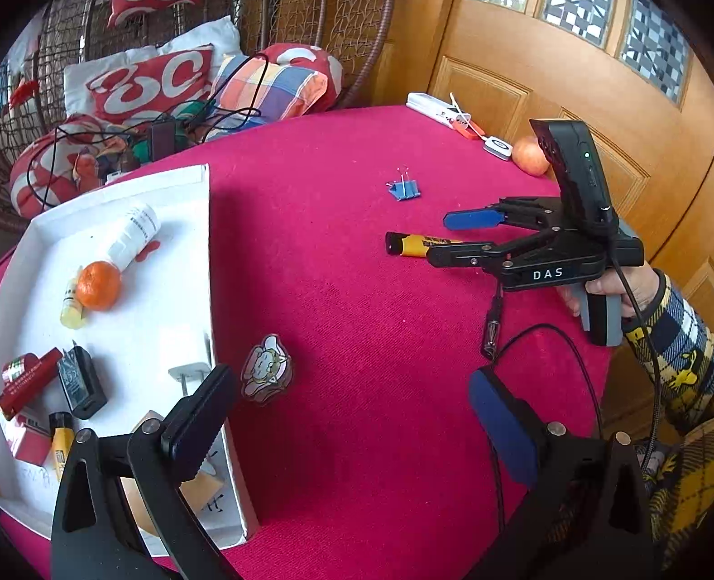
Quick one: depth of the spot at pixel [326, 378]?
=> 17.0 centimetres
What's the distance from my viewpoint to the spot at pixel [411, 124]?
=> 48.3 centimetres
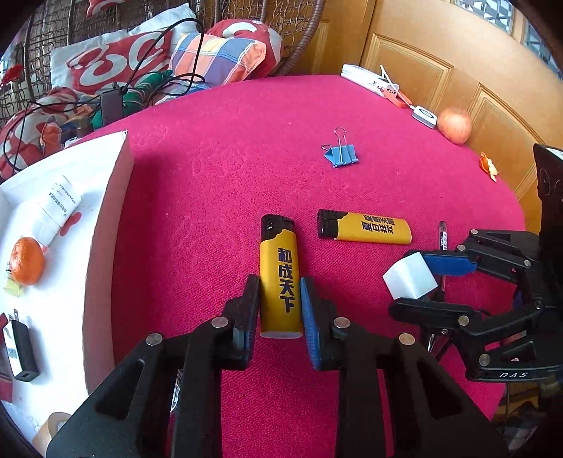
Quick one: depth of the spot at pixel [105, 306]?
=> 9.4 centimetres
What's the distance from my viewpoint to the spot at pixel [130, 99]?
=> 29.0 centimetres
